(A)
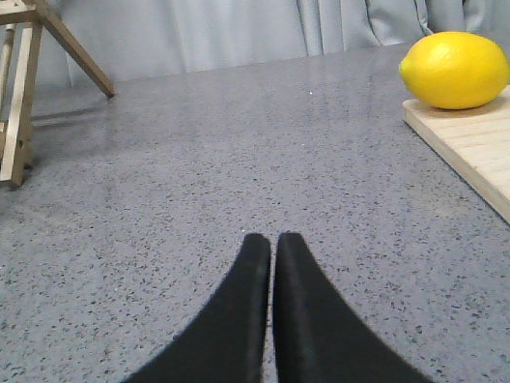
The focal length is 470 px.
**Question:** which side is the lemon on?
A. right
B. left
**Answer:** A

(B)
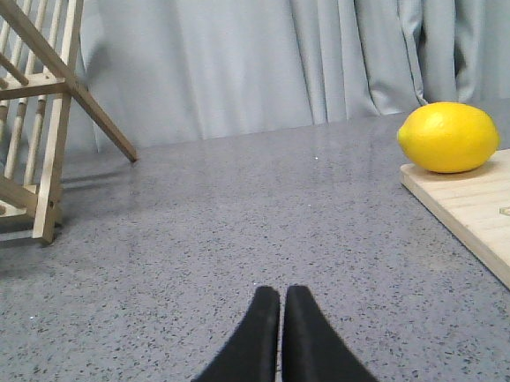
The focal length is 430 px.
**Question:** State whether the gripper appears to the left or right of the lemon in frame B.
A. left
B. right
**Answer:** A

